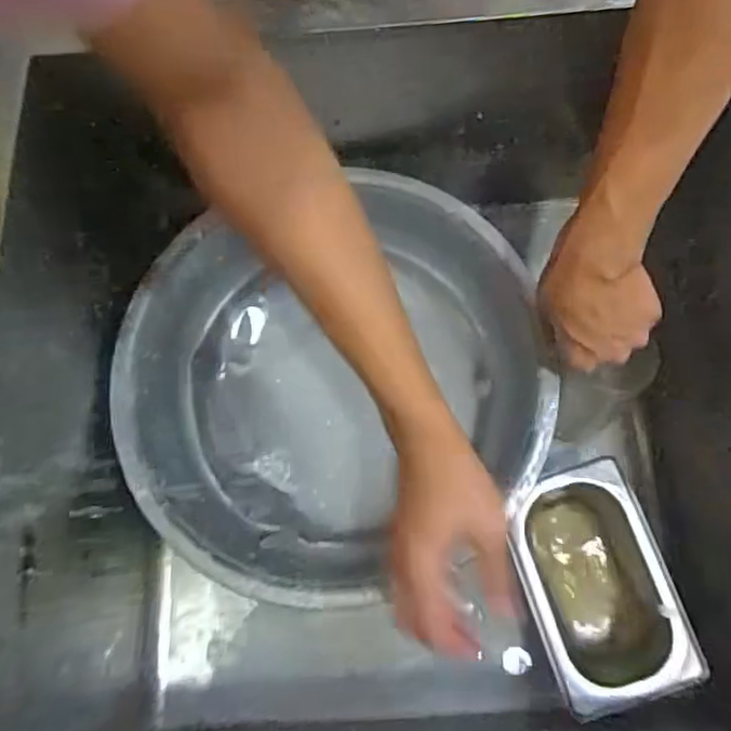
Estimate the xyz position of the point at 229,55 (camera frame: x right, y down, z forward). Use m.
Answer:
(-0.077, -0.179, 0.374)

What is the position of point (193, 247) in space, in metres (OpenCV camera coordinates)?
(-0.159, -0.114, 0.631)

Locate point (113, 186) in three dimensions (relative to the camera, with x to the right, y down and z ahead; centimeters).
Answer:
(-22.1, -16.1, 59.2)

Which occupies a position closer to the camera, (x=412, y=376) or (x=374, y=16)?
(x=412, y=376)

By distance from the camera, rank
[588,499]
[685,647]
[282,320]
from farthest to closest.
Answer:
[282,320]
[588,499]
[685,647]

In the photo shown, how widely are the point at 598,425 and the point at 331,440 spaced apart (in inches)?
10.53

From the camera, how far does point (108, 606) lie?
1.971ft

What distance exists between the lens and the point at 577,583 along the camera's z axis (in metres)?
0.65

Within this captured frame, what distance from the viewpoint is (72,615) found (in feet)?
1.81

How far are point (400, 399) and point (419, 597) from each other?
12.6 centimetres

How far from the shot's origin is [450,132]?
64.8cm

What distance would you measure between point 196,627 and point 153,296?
0.32 meters

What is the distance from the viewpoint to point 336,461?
27.93 inches

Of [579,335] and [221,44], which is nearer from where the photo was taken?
[221,44]

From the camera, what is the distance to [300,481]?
0.71 m

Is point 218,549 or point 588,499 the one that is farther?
point 588,499

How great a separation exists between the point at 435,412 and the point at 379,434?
11.09 inches

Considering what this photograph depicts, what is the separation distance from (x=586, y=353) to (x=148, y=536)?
442 mm

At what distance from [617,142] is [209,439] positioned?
1.544 ft

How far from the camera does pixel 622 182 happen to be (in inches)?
15.53

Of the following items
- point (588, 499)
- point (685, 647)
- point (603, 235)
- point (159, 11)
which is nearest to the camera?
point (159, 11)

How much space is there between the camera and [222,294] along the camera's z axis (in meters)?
0.68

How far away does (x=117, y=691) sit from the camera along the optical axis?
2.028ft
